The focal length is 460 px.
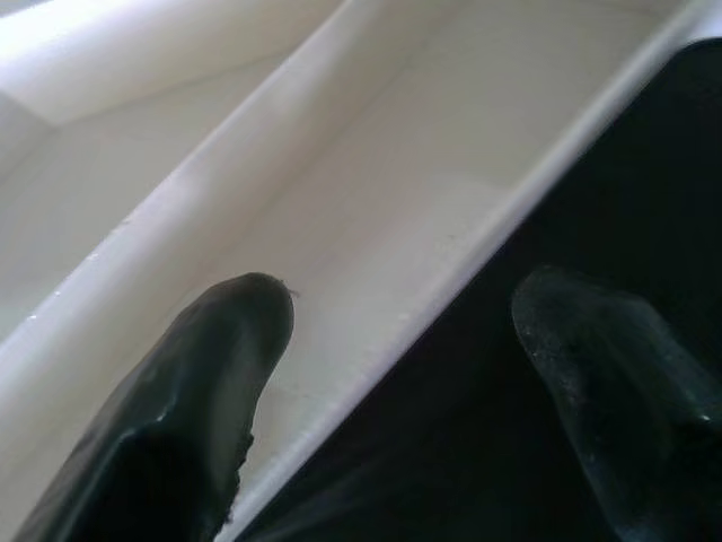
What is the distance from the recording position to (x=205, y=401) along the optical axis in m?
0.061

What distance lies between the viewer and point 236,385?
0.068 metres

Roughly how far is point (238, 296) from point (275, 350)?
0.050ft

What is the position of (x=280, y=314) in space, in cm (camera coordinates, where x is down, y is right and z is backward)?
(0.9, -1.7, -9.1)

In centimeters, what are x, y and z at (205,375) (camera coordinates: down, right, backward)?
(1.5, -2.2, -6.3)

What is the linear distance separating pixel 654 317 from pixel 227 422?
0.064m

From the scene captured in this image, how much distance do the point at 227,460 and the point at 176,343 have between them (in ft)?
0.059

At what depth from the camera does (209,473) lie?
6.1cm

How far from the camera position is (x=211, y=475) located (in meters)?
0.062

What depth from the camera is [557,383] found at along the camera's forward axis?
0.265 ft

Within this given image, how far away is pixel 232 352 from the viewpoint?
0.226 ft

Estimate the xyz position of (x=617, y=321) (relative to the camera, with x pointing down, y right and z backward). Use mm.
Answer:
(8, 38, -68)

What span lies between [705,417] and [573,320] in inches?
0.92

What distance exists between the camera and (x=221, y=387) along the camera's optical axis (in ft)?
0.210

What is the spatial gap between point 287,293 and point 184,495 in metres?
0.046

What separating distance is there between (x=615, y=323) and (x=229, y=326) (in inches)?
2.31

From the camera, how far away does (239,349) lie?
0.071 meters

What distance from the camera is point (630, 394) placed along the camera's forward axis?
0.063 meters
